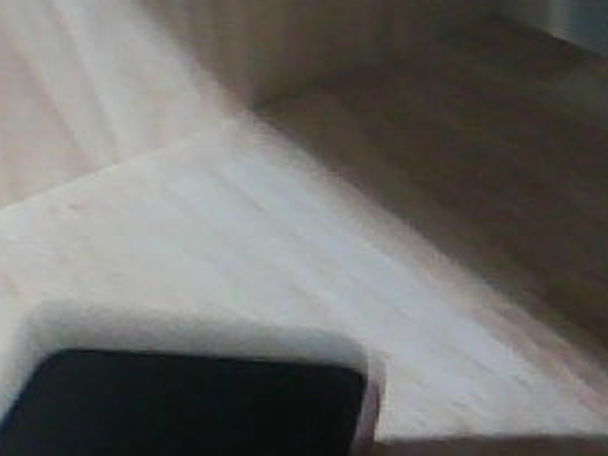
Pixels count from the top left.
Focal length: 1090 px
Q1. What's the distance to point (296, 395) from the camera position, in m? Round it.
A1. 0.24

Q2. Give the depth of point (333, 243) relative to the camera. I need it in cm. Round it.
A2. 30

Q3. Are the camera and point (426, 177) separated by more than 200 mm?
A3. yes

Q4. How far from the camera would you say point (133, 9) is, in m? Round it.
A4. 0.31

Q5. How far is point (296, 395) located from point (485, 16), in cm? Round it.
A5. 20

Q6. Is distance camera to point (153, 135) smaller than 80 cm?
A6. yes

